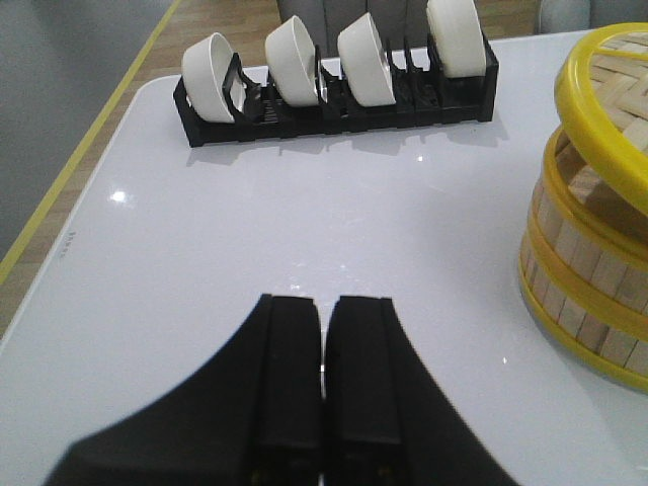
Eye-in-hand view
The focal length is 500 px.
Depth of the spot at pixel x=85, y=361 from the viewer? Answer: roughly 444 mm
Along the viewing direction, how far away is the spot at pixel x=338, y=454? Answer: roughly 75 mm
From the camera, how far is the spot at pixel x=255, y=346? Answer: roughly 92 mm
